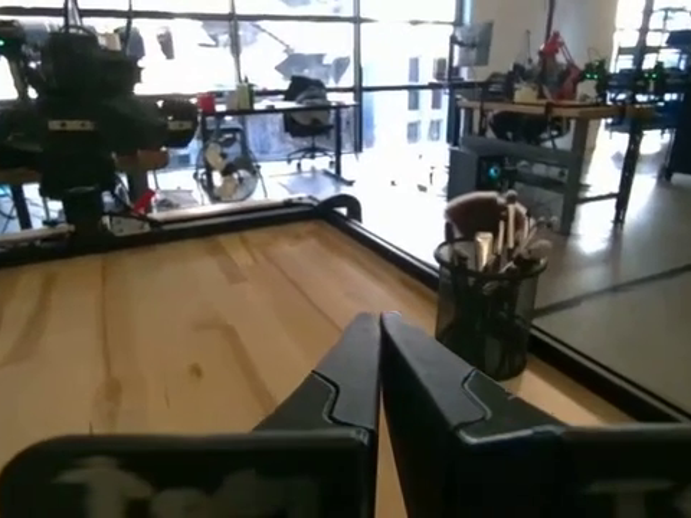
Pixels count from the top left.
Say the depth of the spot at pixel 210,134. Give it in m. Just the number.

4.03

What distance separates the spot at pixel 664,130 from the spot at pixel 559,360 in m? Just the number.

5.23

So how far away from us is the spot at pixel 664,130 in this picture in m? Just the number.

4.52

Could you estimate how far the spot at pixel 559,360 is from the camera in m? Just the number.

0.40

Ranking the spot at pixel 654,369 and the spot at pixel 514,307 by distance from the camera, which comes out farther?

spot at pixel 654,369

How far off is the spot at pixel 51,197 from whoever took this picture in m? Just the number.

0.64

